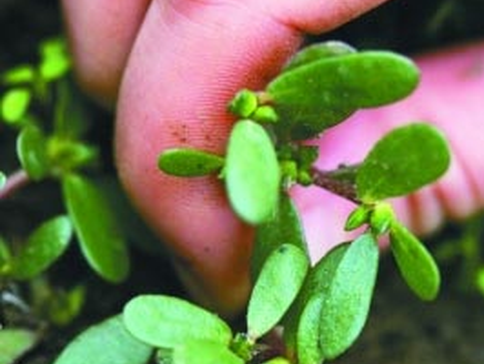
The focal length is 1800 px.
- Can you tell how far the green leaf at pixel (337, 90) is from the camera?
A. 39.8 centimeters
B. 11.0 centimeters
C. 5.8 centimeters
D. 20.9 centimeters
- D
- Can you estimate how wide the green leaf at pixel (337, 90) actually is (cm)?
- 0.7 centimeters.
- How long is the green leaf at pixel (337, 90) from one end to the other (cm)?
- 1.7 centimeters.
